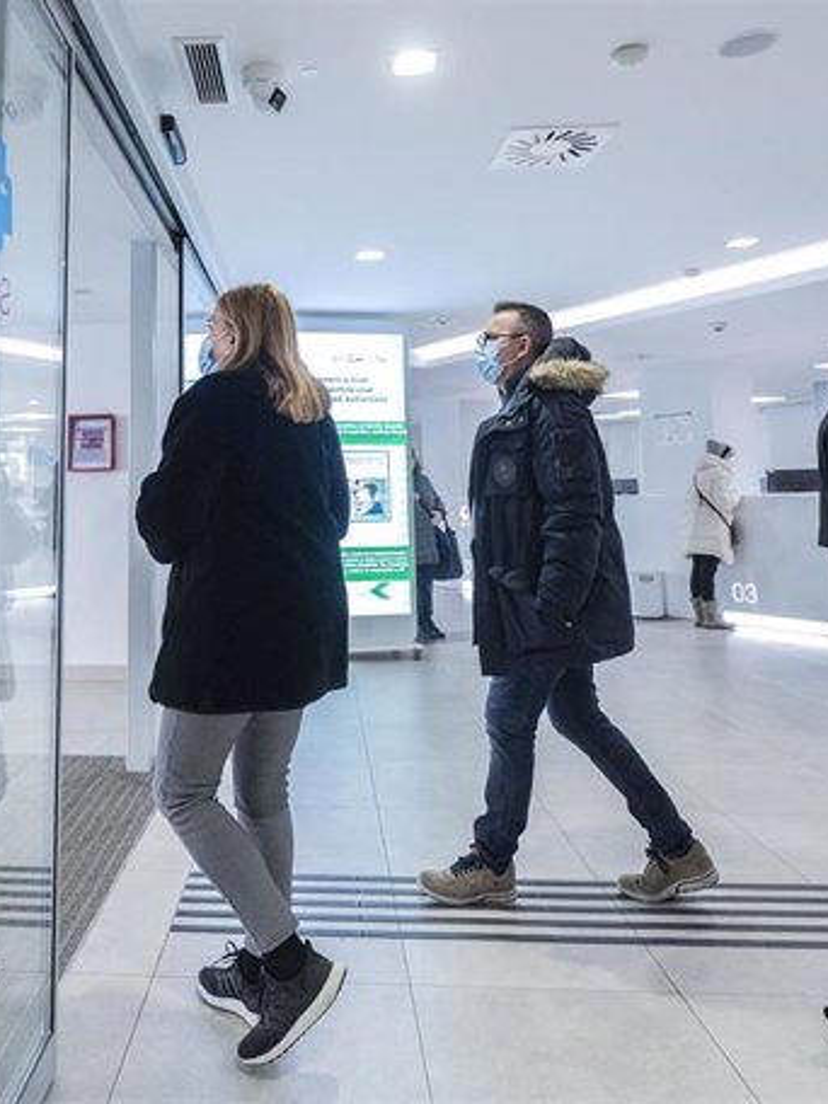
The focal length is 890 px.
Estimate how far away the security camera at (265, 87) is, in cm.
344.3
